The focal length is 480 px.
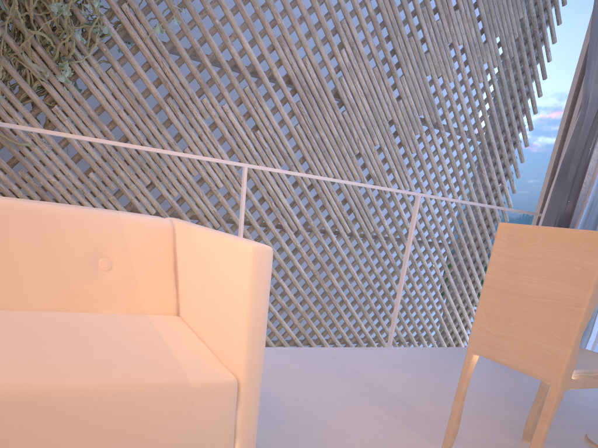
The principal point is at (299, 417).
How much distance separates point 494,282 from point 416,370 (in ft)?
2.14

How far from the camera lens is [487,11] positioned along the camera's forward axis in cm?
315

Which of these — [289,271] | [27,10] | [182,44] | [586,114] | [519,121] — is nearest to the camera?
[586,114]

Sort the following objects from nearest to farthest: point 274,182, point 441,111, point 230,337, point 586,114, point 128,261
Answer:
point 230,337, point 128,261, point 586,114, point 274,182, point 441,111

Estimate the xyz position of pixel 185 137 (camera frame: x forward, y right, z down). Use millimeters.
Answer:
(2535, -596, -1477)

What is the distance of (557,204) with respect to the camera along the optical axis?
1.57 meters

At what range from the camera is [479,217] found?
3837 millimetres

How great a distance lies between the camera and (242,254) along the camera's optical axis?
51 cm

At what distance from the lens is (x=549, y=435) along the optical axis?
1061mm

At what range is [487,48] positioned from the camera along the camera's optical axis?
3.26 meters

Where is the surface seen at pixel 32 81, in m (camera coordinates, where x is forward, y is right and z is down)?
(2.16, -1.20, -1.51)

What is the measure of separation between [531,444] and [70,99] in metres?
2.55

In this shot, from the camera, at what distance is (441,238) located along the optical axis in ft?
12.2

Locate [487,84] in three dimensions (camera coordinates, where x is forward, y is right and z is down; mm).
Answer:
(3371, 1321, -2337)

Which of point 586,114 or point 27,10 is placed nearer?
point 586,114

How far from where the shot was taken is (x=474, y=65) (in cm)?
327

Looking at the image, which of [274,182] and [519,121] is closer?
[274,182]

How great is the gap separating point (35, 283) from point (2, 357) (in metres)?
0.28

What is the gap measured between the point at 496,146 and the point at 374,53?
1.40 meters

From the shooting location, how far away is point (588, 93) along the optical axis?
4.85 ft

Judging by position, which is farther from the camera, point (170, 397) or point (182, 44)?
point (182, 44)

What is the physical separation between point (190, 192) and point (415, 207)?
63.5 inches

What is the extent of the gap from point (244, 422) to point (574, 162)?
1606mm
